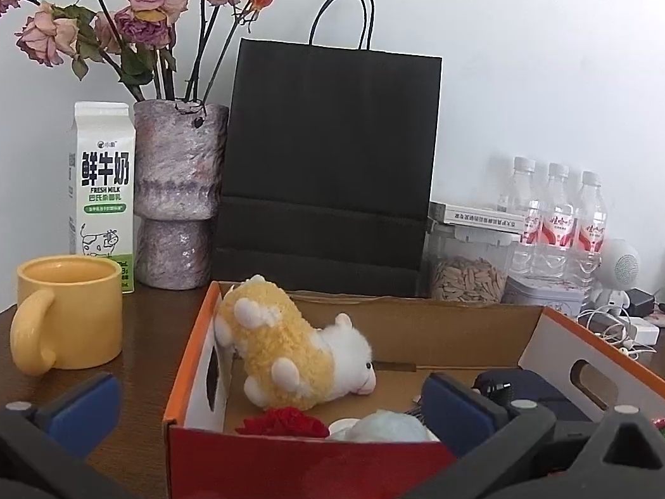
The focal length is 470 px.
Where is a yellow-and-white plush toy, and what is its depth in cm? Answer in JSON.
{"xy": [297, 364], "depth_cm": 30.7}
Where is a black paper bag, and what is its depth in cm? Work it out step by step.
Pixel: (332, 133)
Opposite edges: (227, 142), (432, 168)
Apparent size = √((432 − 227)² + (168 − 142)²) = 207 px
True size ≈ 25.1 cm
Depth = focal length × true size / apparent size = 470 × 25.1 / 207 = 57.0 cm
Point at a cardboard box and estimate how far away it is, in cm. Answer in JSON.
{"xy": [216, 468], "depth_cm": 19.3}
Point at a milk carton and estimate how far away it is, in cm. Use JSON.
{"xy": [103, 127], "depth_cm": 52.0}
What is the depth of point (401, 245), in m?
0.564
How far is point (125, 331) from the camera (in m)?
0.461
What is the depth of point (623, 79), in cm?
58.4
